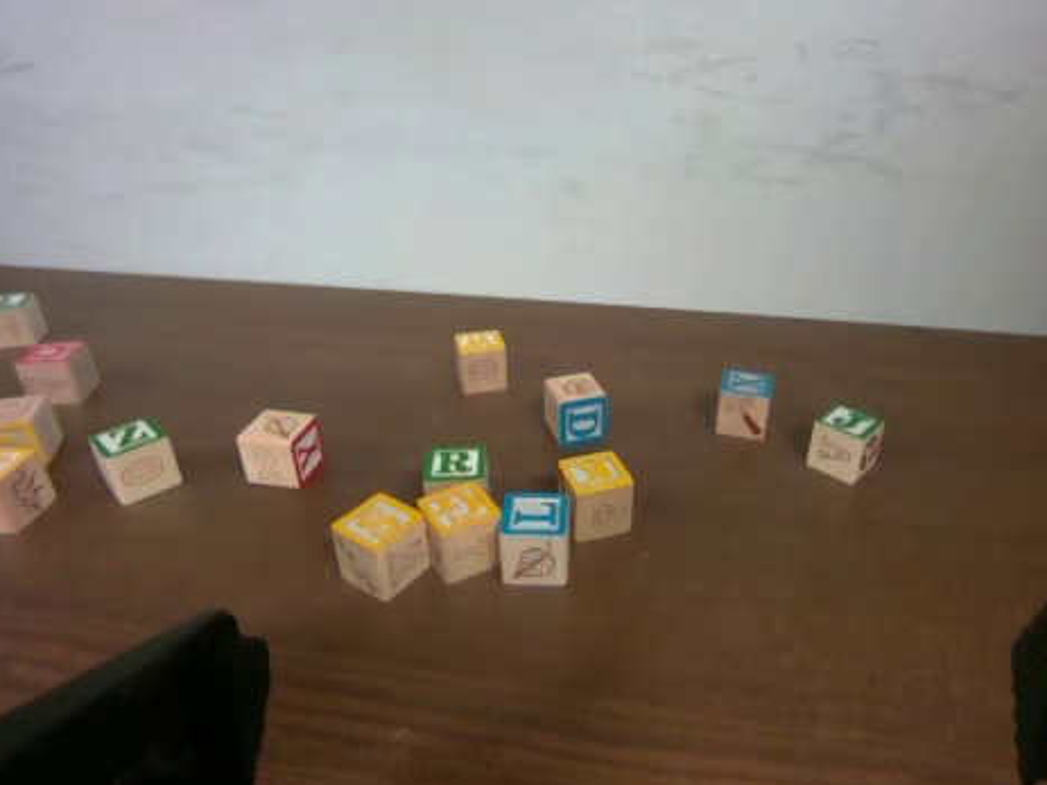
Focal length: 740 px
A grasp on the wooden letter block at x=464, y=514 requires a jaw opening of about 1.3 in.
